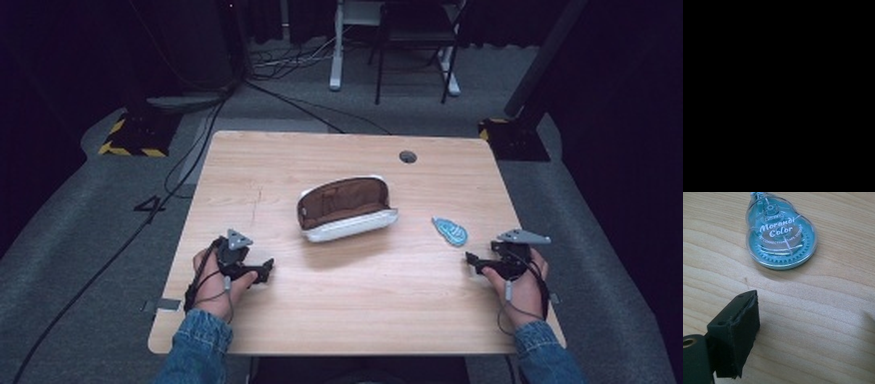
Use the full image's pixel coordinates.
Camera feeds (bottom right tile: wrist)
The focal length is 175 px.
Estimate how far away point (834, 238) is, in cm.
14.1
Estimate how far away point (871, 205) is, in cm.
16.3
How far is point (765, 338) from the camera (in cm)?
10.2
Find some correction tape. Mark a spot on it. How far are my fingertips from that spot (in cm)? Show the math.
Where the fingertips would meet: pixel (816, 298), depth ≈ 11.2 cm
Correction tape: pixel (780, 233), depth ≈ 12.2 cm
Forward = object depth - fingertip depth = 12.2 - 11.2 = 1.0 cm
Right of the fingertips ≈ -2.4 cm
Down from the fingertips ≈ -4.4 cm
Total distance = √(forward² + right² + down²) = √(1.0² + (-2.4)² + (-4.4)²) = 5.1 cm
